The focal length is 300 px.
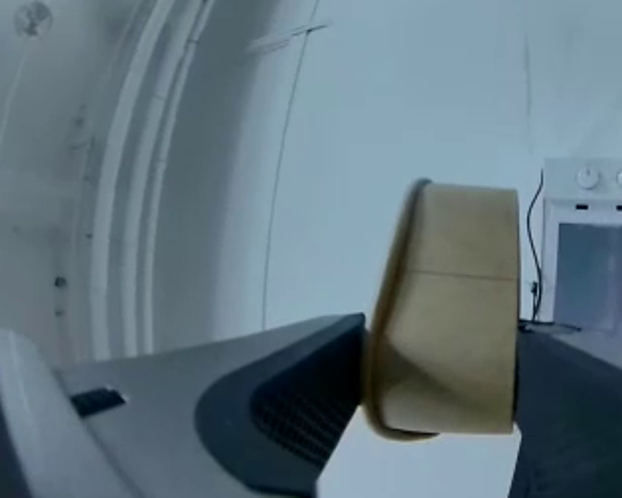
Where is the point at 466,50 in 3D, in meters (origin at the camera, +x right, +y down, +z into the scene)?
(0.535, -0.737, 0.837)

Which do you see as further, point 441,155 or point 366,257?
point 366,257

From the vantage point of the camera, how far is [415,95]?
3.306 ft

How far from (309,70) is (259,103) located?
0.425m

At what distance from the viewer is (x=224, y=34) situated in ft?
7.298

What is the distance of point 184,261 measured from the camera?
238.6cm

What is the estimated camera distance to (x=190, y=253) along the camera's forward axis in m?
2.314

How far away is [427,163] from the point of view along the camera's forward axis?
990 millimetres

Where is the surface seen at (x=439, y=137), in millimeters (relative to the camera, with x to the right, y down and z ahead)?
(443, -395, 947)

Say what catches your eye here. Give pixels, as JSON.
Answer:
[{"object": "container", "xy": [445, 309]}]

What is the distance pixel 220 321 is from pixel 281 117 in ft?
4.224

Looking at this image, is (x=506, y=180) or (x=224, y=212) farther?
(x=224, y=212)

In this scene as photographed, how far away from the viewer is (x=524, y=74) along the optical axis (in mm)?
696

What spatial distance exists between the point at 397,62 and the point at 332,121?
408 millimetres

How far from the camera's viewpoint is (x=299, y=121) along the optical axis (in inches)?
58.38

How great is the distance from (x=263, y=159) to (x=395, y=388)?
170.6 centimetres

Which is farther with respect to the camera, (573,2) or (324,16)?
(324,16)

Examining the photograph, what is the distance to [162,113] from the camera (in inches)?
66.37
